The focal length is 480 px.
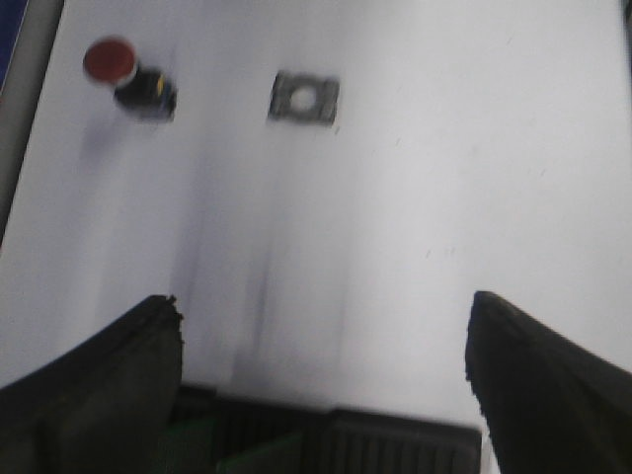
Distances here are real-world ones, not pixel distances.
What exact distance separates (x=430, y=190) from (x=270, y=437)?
19.8cm

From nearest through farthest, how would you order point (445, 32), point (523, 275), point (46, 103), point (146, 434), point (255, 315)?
point (146, 434) < point (523, 275) < point (255, 315) < point (445, 32) < point (46, 103)

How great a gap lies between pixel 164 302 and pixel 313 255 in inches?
9.99

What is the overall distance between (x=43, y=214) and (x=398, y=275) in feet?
0.959

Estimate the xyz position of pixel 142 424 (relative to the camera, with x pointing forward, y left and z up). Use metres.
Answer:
(0.092, 0.033, -0.039)

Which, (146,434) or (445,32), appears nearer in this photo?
(146,434)

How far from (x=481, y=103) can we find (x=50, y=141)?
357 mm

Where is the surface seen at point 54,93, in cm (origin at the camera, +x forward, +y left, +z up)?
(43.3, 23.2, 10.8)

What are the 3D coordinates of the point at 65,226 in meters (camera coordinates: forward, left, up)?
(0.397, 0.204, -0.009)

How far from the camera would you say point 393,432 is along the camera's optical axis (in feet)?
0.969

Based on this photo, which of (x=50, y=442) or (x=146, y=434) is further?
(x=146, y=434)

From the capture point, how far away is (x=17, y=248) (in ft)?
1.309

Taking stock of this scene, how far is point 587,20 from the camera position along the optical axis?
1.204ft

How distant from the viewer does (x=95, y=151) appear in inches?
16.18

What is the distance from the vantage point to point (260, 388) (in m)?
0.339

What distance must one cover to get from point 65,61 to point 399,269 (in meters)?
0.349

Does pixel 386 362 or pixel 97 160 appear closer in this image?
pixel 386 362

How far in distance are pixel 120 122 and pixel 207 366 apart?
0.712ft

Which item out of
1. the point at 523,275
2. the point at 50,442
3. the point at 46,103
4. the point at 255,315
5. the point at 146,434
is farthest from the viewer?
the point at 46,103

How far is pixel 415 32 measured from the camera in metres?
0.389

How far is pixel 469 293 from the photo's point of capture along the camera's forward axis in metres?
0.330

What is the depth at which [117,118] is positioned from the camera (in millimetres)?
416

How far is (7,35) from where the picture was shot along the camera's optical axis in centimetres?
40.9
